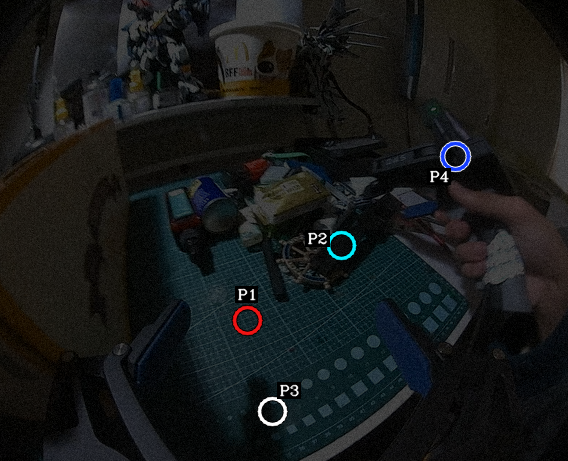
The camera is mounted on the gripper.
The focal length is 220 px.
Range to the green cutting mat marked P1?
It's 6.7 inches away.
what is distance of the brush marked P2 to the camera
8.7 inches from the camera.
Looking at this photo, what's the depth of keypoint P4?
Close to 5.4 inches.
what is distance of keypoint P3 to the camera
It's 4.4 inches away.
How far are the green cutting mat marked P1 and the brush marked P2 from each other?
approx 4.6 inches
